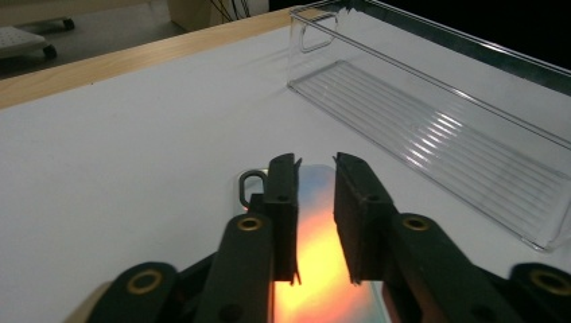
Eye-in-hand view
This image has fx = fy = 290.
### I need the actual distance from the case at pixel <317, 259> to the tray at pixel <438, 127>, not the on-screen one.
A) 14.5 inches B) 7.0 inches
B)

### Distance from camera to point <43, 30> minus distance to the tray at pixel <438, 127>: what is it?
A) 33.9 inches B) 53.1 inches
B)

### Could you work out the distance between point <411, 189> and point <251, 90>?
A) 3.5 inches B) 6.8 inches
B)

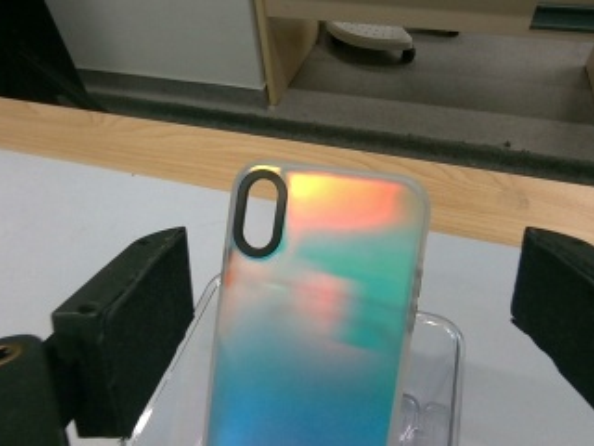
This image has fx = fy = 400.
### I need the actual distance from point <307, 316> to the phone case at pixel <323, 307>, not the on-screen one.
0.3 inches

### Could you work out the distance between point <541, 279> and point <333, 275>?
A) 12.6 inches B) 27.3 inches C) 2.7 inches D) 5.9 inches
C)

